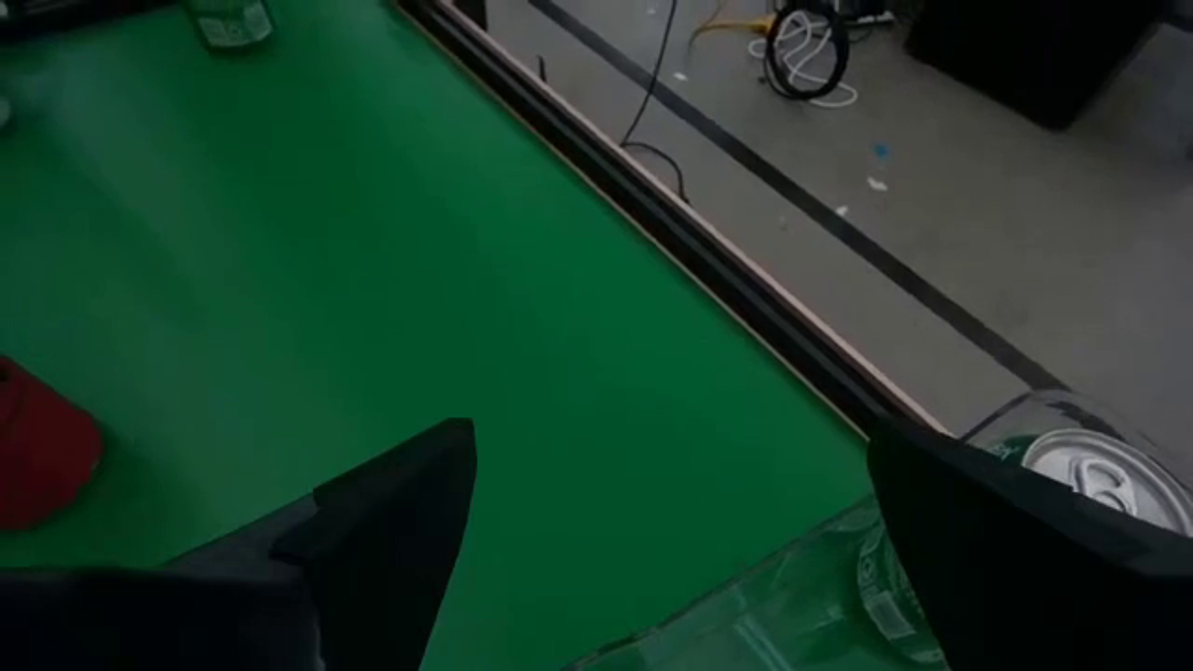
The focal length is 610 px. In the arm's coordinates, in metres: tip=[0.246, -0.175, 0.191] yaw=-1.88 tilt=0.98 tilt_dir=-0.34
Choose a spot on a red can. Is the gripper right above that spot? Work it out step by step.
Red can: at (51, 446)
Spot straight below the gripper: (604, 637)
Offset right in the image: about -0.252 m
Offset up in the image: about 0.067 m
Image right, in the arm's axes = (cos(yaw), sin(yaw)) = (cos(-1.88), sin(-1.88)) = (-0.304, -0.953)
Image up, in the arm's axes = (-sin(yaw), cos(yaw)) = (0.953, -0.304)
Move = offset right * image right + offset up * image up = -0.252 * (-0.304, -0.953) + 0.067 * (0.953, -0.304) = (0.140, 0.220) m
New position = tip + move = (0.246, -0.175) + (0.140, 0.220) = (0.386, 0.045) m
Distance to move = sqrt(0.140^2 + 0.220^2) = 0.261 m
Lined up (within 0.02 m)? 0.261 >= 0.02, so no
